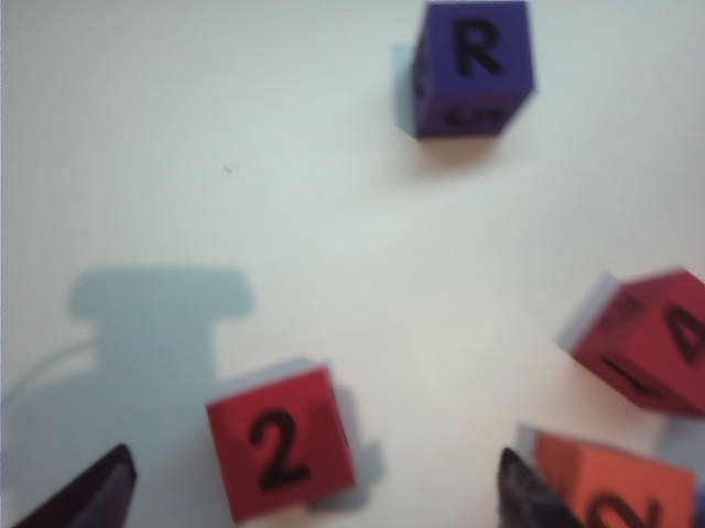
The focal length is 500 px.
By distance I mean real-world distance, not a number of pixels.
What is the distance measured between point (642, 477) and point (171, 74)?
308 millimetres

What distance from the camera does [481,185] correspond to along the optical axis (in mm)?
281

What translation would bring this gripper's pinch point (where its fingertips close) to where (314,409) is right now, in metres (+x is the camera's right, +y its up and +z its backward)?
(-0.011, -0.023, -0.114)

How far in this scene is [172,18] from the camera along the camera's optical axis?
11.40 inches

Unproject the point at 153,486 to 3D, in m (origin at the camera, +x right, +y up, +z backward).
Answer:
(-0.103, -0.110, -0.248)

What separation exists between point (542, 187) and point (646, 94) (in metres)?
0.087

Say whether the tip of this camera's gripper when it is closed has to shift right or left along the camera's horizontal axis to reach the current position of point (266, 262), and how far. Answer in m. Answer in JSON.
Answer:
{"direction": "left", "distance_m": 0.042}

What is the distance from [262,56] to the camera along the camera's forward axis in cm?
28.8

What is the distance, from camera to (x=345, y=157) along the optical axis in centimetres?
28.0

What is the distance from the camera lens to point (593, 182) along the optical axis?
0.932 feet

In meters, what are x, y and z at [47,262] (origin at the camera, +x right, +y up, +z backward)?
(-0.164, 0.002, -0.263)

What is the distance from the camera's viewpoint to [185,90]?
11.12 inches

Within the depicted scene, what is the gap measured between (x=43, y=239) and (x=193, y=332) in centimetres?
9.4

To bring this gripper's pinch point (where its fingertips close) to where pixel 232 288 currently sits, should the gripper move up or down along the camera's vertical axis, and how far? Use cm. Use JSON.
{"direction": "up", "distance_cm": 2.5}

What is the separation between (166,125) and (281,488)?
0.199 metres

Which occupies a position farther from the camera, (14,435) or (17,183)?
(17,183)

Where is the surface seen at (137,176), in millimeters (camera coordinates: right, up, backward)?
(-122, 48, -273)

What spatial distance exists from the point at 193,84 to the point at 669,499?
12.20 inches

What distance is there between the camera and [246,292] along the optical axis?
26.5 centimetres

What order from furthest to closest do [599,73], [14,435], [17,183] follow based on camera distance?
[599,73]
[17,183]
[14,435]

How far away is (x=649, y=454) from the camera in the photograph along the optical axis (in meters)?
0.262

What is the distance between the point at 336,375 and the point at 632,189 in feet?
0.643

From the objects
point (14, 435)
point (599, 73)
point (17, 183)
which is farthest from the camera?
point (599, 73)

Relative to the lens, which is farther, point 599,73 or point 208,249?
point 599,73

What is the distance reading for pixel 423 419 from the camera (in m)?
0.259

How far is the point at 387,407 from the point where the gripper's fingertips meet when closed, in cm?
17.0

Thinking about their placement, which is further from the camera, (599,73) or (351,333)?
(599,73)
